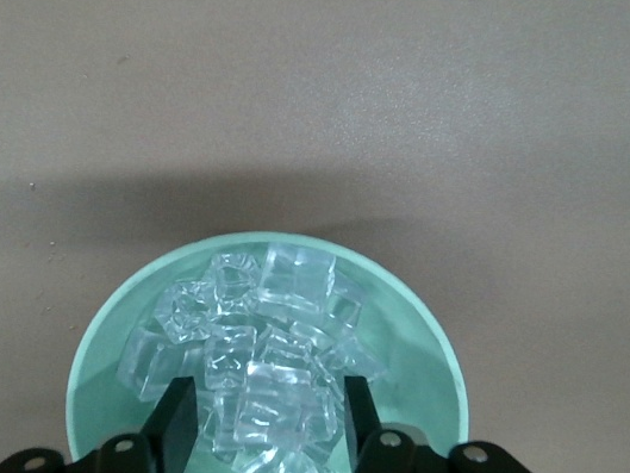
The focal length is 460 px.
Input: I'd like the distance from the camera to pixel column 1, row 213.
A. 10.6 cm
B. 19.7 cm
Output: B.
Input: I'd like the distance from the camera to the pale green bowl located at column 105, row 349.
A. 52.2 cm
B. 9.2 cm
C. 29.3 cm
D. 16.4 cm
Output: D.
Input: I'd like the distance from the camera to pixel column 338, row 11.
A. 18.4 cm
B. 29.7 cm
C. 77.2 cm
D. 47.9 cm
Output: A.
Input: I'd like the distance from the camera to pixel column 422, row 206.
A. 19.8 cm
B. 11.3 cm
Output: A.
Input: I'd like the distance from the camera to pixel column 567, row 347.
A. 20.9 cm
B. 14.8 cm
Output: A.
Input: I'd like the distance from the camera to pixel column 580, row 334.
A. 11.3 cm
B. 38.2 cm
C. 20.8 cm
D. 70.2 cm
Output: C.
